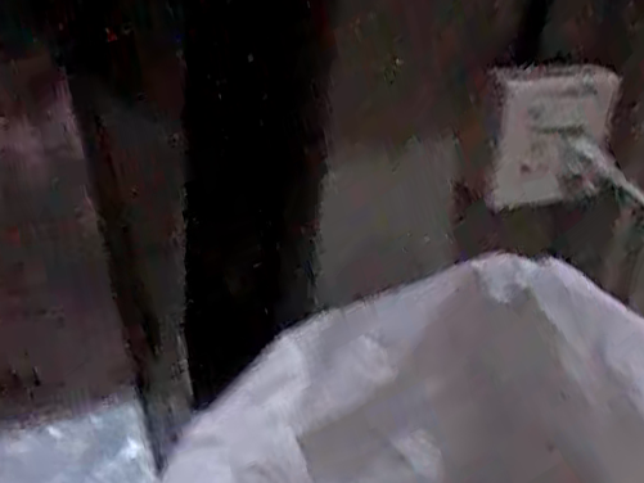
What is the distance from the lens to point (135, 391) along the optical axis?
27.29 inches

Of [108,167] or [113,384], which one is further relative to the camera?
[113,384]

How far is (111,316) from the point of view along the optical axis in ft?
2.038

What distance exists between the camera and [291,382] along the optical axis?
1.627ft

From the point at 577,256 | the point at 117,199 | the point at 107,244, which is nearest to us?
the point at 117,199

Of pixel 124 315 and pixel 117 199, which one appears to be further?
pixel 124 315

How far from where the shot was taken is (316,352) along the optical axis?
49.3 centimetres

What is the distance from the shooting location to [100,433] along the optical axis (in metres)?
0.672

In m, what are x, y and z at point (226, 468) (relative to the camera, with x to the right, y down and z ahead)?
(-0.052, 0.123, 0.457)

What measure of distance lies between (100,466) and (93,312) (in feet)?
0.429

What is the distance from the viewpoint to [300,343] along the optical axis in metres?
0.497

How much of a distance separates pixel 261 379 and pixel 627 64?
0.979 feet

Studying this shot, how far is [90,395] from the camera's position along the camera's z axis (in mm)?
684

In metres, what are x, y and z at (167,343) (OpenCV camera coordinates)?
(-0.122, 0.081, 0.665)

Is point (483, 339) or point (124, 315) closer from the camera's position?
point (483, 339)

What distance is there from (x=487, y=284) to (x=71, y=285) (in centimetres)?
28.8

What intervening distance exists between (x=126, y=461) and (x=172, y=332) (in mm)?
109

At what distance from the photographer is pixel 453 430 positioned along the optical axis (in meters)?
0.543

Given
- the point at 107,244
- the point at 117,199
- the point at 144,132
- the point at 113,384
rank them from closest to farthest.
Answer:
the point at 144,132 < the point at 117,199 < the point at 107,244 < the point at 113,384

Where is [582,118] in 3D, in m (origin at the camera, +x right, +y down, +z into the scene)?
(0.166, -0.078, 0.538)

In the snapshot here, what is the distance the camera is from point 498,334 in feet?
1.623

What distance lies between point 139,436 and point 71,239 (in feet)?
0.712

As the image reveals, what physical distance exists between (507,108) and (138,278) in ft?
0.895
